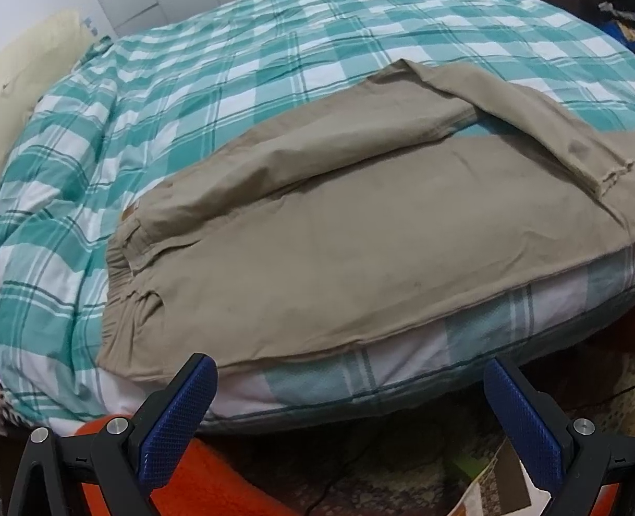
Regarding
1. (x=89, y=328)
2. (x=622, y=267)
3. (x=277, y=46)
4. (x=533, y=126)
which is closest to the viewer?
(x=622, y=267)

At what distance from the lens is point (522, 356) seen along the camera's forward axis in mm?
285

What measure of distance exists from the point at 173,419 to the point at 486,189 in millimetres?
343

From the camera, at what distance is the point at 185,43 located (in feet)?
3.15

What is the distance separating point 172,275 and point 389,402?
276 mm

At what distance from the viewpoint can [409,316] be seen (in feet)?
0.85

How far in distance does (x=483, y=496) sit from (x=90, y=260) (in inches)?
24.45

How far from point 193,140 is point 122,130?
12.13 inches

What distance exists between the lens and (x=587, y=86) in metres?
0.38

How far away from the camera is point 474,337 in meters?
0.27

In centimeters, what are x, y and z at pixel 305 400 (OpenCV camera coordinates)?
(-1.3, 13.7, 29.0)

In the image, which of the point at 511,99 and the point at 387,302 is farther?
the point at 511,99

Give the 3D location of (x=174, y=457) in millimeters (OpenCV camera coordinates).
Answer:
(-43, 57, 74)

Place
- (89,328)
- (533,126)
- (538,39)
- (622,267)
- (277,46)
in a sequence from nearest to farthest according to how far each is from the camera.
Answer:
(622,267), (533,126), (89,328), (538,39), (277,46)

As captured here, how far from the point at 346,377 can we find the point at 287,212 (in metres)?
0.20

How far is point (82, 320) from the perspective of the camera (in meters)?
0.35

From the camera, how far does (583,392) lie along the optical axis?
520 mm

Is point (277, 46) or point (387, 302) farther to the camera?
point (277, 46)

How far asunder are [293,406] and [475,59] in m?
0.64

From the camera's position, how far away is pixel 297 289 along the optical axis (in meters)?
0.30

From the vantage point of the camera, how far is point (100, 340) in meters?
0.32

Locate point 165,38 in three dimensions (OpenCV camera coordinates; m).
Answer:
(-0.681, -0.935, 1.030)

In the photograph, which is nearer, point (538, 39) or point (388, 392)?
point (388, 392)
